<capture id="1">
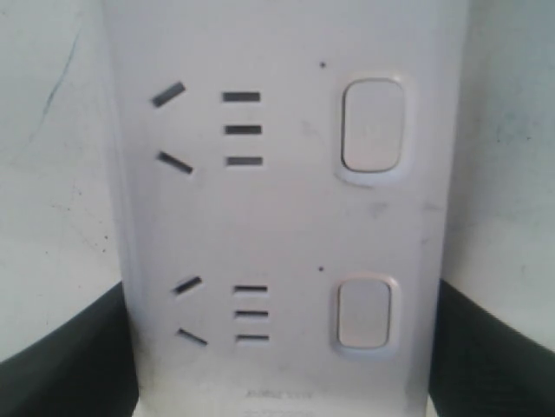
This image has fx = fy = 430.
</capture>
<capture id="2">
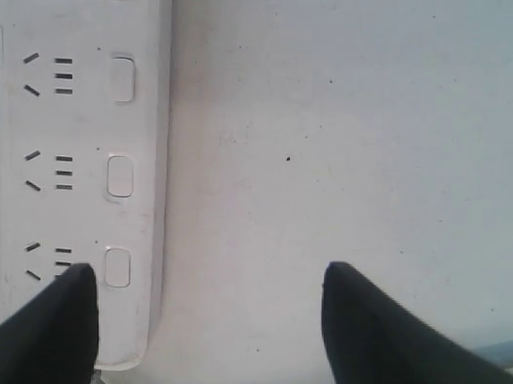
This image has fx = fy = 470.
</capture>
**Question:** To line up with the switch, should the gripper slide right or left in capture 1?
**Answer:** right

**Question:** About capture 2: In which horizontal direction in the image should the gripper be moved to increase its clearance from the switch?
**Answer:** right

